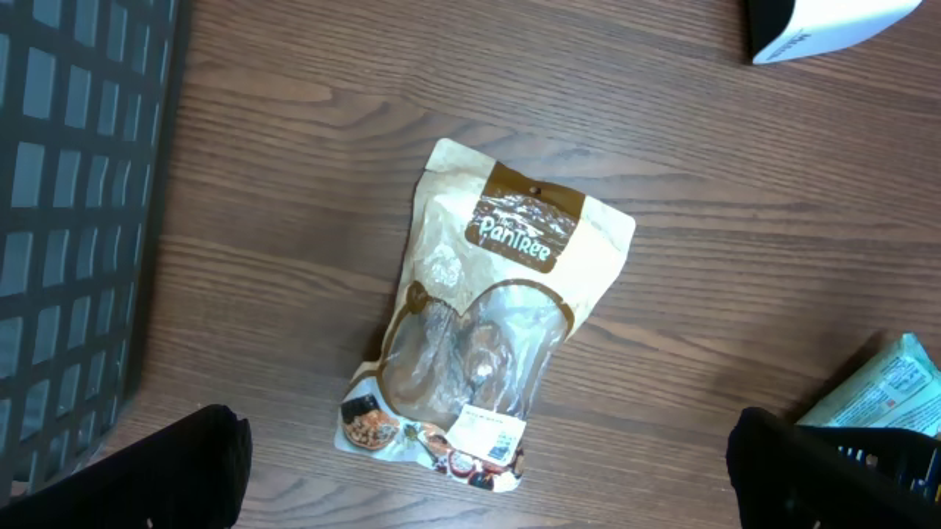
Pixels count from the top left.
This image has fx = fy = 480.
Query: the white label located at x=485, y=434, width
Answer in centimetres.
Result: 4.7 cm
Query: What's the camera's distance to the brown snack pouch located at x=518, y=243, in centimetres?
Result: 33.3 cm
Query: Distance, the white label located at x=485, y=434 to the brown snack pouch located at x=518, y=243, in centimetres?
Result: 13.3 cm
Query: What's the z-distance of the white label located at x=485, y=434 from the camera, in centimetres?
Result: 32.7 cm
